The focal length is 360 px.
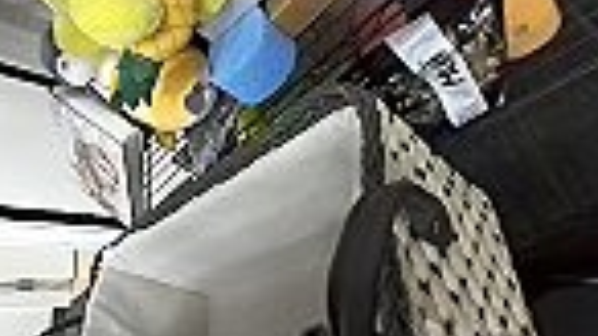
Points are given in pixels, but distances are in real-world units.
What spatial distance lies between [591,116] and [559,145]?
7.4 cm

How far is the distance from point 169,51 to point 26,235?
1588 millimetres

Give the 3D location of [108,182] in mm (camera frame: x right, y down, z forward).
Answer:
(-351, 27, 640)

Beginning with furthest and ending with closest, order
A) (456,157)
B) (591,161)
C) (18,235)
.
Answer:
(18,235), (456,157), (591,161)

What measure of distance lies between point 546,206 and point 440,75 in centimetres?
39.5

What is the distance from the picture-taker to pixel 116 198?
66.4 centimetres

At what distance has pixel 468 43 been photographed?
519 millimetres

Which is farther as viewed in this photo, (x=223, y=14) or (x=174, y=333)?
(x=223, y=14)

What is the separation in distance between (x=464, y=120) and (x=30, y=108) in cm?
106.4

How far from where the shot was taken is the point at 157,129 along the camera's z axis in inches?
23.72

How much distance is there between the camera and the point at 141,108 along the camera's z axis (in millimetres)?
539

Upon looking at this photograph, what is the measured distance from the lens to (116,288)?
374 millimetres

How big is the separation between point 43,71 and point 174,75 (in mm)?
562

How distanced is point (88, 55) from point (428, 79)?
524 millimetres

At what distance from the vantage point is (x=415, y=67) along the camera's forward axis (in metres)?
0.544

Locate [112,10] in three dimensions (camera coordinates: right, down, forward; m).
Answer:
(-0.195, -0.165, 0.364)

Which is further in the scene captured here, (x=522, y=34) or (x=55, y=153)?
(x=55, y=153)

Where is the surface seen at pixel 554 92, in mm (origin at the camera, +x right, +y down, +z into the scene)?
(533, -158, 771)

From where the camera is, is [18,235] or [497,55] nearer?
[497,55]

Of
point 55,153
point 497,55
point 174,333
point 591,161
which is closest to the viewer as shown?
point 174,333

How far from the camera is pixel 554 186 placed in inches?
29.27

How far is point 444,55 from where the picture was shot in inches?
20.88

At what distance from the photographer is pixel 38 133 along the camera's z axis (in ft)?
3.326
